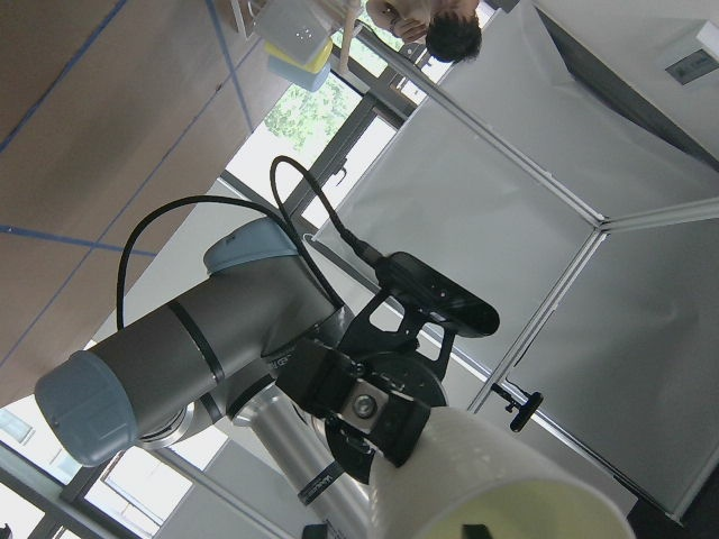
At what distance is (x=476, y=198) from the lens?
2.793 meters

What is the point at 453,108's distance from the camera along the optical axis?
4.600 ft

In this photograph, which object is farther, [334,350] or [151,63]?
[151,63]

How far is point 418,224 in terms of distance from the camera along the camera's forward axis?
277.2cm

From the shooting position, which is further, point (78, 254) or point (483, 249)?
point (483, 249)

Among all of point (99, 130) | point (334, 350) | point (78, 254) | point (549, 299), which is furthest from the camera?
point (549, 299)

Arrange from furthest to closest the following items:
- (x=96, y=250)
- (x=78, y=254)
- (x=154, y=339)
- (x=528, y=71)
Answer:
(x=528, y=71) → (x=96, y=250) → (x=78, y=254) → (x=154, y=339)

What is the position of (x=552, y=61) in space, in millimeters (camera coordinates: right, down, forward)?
(1090, -1202, 2965)

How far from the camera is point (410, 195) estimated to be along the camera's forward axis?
9.087 feet

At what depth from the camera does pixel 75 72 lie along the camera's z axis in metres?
0.564

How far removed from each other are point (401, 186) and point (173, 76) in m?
2.063

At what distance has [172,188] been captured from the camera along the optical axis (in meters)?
1.091

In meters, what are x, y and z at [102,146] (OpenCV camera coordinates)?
(-0.357, -0.175, 0.725)

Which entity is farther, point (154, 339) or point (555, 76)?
point (555, 76)

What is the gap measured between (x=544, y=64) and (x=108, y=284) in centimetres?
272.0

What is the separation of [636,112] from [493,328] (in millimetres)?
3150

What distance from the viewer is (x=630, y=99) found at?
2979 millimetres

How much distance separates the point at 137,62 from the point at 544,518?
682mm

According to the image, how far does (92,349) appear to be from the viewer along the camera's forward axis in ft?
1.329

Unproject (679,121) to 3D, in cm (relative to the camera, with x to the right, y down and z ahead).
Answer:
(180.5, -85.4, 294.7)

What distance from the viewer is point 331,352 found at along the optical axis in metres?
0.237

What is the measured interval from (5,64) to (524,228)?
2.635 metres

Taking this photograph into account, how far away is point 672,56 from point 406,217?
148.9 cm
